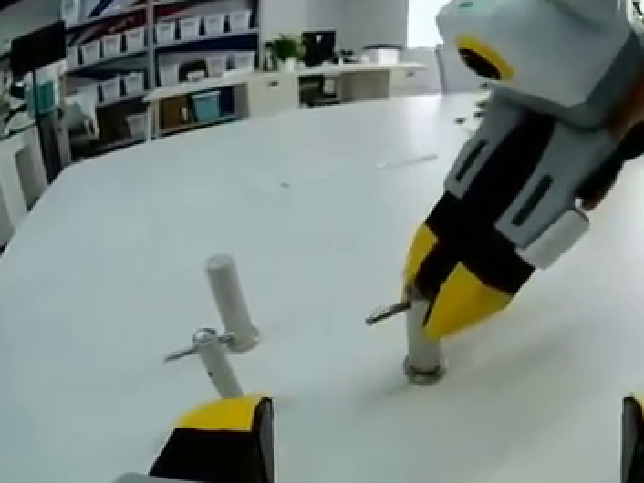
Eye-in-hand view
Prompt: Give me the range from the camera to the point at x=280, y=214. In cm, please. Round it. Just the number.
Response: 46

Prompt: How far into the scene is the point at x=522, y=186, counting from the camera, in cm? Round it. Just the number.
Response: 17

Prompt: Estimate how far from the lens the point at x=239, y=274 is. In cm, please. Round it. Just the number.
Response: 35

Prompt: Answer this for the image: the point at x=619, y=195 closer to the camera than the point at x=564, y=429? (yes/no)
Response: No

Prompt: Estimate the distance from the camera to the point at x=154, y=73. In cm, please. Round it. Just the number.
Response: 437

Prompt: distance from camera to the point at x=290, y=330, in cm? Round it. Just the number.
Response: 28

Prompt: Compute the norm of the vector from the point at x=290, y=330 to the point at x=619, y=195. In cm, please. Round it. Just the number.
Response: 47

